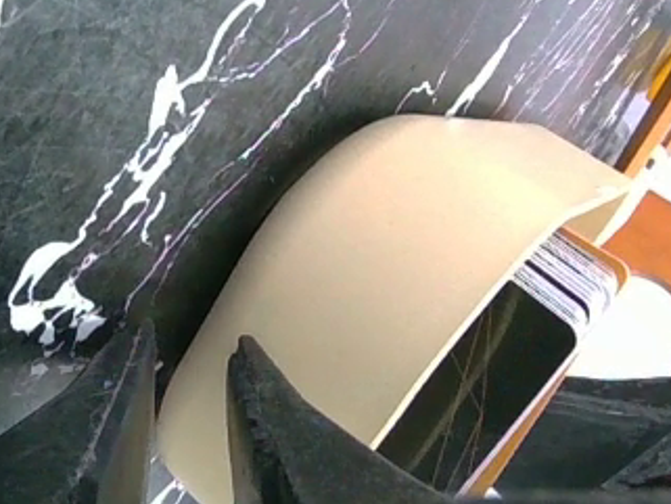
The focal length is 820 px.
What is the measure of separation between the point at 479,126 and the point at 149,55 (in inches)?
4.06

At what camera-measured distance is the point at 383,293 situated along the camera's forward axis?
14.3 cm

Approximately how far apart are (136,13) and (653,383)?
162mm

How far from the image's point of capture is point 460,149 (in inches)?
6.47

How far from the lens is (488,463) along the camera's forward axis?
0.157 m

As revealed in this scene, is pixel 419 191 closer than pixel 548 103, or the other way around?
pixel 419 191

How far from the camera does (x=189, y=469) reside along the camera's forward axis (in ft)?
0.567

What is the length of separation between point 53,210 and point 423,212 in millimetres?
70

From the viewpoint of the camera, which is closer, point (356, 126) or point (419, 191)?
point (419, 191)

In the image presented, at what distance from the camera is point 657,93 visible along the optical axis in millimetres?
497

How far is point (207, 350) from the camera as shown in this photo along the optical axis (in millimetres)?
161

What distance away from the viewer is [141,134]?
0.354ft

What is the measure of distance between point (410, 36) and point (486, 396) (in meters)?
0.070

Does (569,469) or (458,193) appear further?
(569,469)

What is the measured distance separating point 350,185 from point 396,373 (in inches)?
1.41

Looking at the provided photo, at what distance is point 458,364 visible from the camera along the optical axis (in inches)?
6.14

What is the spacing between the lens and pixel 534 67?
270 millimetres

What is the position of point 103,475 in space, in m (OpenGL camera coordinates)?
(-0.023, -0.022, -0.078)

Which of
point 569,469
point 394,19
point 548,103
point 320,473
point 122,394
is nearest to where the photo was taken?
point 320,473

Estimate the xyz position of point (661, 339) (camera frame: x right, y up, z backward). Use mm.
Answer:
(288, -78, -790)

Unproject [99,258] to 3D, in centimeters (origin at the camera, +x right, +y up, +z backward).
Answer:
(-3.5, -0.1, -11.9)

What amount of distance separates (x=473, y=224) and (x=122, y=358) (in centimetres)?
6.5

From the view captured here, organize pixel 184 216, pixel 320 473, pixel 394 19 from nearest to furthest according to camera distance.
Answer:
1. pixel 320 473
2. pixel 184 216
3. pixel 394 19
